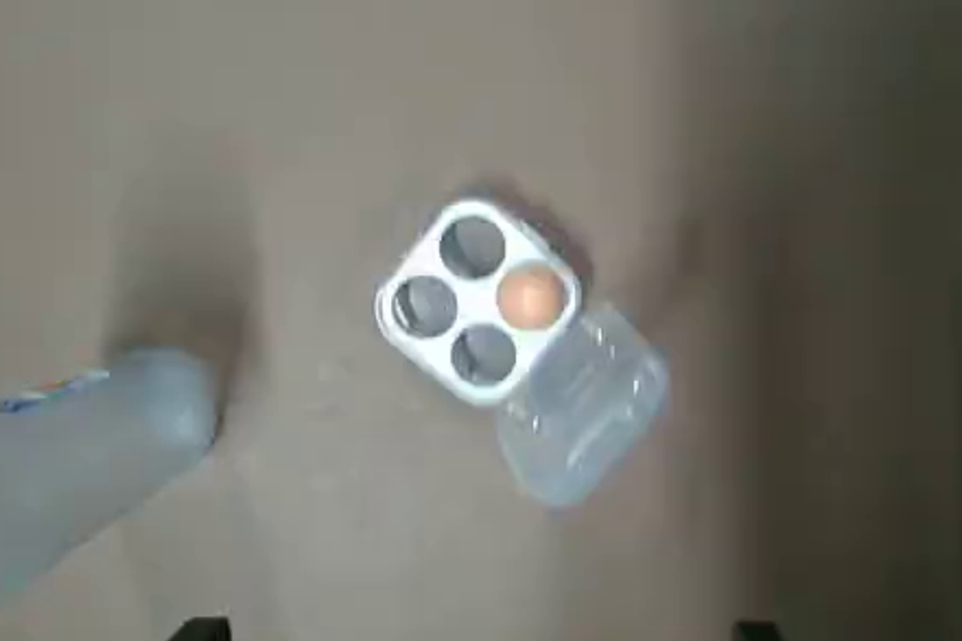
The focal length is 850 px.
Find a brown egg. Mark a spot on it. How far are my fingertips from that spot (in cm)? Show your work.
Where the fingertips would meet: at (488, 633), depth ≈ 15.6 cm
Brown egg: at (532, 296), depth ≈ 49.2 cm
Forward = object depth - fingertip depth = 49.2 - 15.6 = 33.6 cm
Right of the fingertips ≈ 0.8 cm
Down from the fingertips ≈ -8.6 cm
Straight-line distance = √(forward² + right² + down²) = √(33.6² + 0.8² + (-8.6)²) = 34.7 cm
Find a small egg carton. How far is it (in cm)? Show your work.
Pixel: (438, 313)
Edge pixels: (424, 368), (534, 232)
Size in the image = √((534 - 424)² + (368 - 232)²) = 175 px
Actual size ≈ 10.7 cm
Depth = focal length · actual size / size in the image = 850 · 10.7 / 175 = 52.0 cm
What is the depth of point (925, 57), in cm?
51.7
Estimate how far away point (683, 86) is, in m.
0.52
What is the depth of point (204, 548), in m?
0.58
